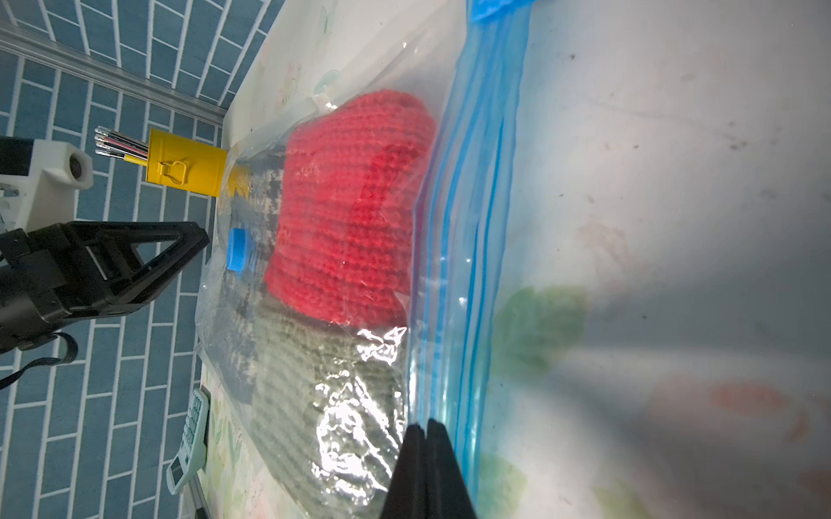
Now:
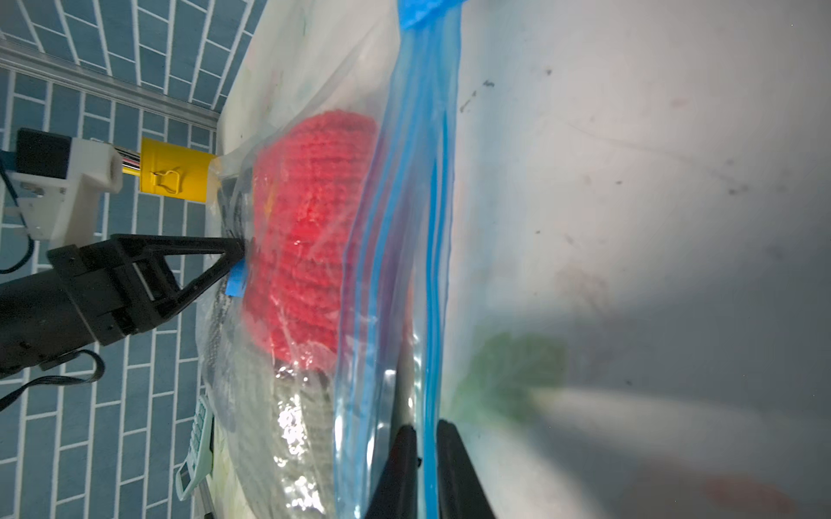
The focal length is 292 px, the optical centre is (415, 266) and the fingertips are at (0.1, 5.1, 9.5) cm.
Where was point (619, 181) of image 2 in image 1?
[636, 145]
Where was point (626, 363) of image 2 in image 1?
[642, 303]
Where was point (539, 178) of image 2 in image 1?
[562, 148]
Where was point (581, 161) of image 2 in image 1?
[601, 130]
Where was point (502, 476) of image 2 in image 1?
[524, 418]
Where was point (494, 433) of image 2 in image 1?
[516, 380]
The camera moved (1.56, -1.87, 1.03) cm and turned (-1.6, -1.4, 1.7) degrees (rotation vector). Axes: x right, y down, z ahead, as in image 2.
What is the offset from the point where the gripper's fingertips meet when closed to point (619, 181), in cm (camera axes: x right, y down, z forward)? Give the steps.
In image 1: (636, 145)
Lens distortion: small
Without the rotation = (636, 145) rotated by (1.6, 1.4, -1.7) degrees = (646, 126)
Shift in y = 126 − 181 = -55 px
Pixels from centre = 126 − 266 = -140 px
Depth = (focal length × move down − pixels from centre × move ahead) ÷ shift = (292 × (-1.87) − (-140) × 1.03) ÷ (-55) = (-546.04 − (-144.2)) ÷ (-55) = -401.84 ÷ (-55) = 7.3 cm
Right of the camera = (x − centre x) × depth ÷ focal length = (619 − 415) × 7.3 ÷ 292 = 5.1 cm
Down from the camera = (y − centre y) × depth ÷ focal length = (181 − 266) × 7.3 ÷ 292 = -2.1 cm
From the fingertips = (right, down, depth) − fingertips = (5.1, -2.1, 7.3) − (0.1, 5.1, 9.5) = (5.0, -7.2, -2.2) cm
Between the fingers? no
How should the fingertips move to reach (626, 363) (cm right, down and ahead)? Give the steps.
In image 1: (642, 303)
Lens distortion: small
Without the rotation = (642, 303) rotated by (1.6, 1.4, -1.7) degrees = (654, 288)
Shift in y = 288 − 363 = -75 px
Pixels from centre = 288 − 266 = 22 px
Depth = (focal length × move down − pixels from centre × move ahead) ÷ shift = (292 × (-1.87) − 22 × 1.03) ÷ (-75) = (-546.04 − 22.66) ÷ (-75) = -568.7 ÷ (-75) = 7.6 cm
Right of the camera ≈ 5.5 cm
Down from the camera ≈ 2.3 cm
From the fingertips = (right, down, depth) − fingertips = (5.5, 2.3, 7.6) − (0.1, 5.1, 9.5) = (5.4, -2.8, -1.9) cm
Between the fingers? no
